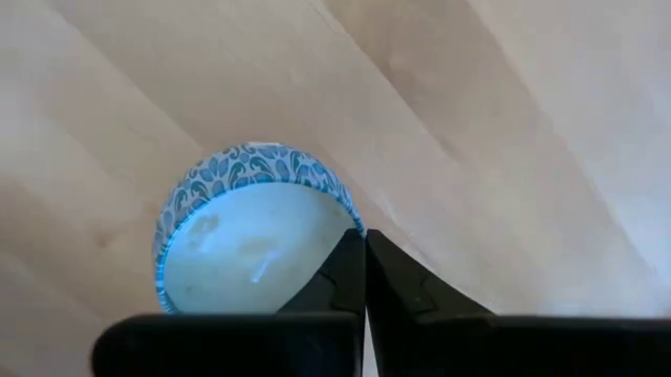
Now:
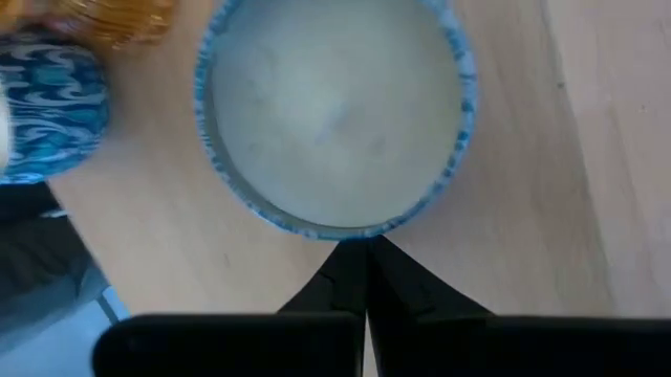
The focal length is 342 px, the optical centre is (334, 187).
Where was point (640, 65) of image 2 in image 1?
[142, 165]
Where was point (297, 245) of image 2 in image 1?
out of view
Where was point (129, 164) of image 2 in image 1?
out of view
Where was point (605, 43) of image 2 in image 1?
[99, 155]
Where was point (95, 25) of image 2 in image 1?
out of view
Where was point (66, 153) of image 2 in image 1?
out of view
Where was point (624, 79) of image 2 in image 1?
[140, 180]
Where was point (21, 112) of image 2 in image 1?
out of view
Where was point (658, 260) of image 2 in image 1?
hidden
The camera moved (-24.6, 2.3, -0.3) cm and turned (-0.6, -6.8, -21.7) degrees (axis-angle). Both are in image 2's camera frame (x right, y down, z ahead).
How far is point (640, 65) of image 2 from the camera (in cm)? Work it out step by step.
In image 1: (142, 165)
Lens distortion: small
Without the rotation = (142, 165) rotated by (0.6, 6.8, 21.7) degrees = (212, 104)
Disparity in x = 212 - 640 = -428 px
Pixels from centre = 212 - 334 = -122 px
Depth = (focal length * move right - pixels from centre * move ahead) / disparity = (342 * (-24.6) - (-122) * (-0.3)) / (-428) = (-8413.2 - 36.6) / (-428) = -8449.8 / (-428) = 19.7 cm
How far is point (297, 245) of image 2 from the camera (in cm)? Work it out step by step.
In image 1: out of view, so can't triangulate
Depth by eye ~ 12.5 cm
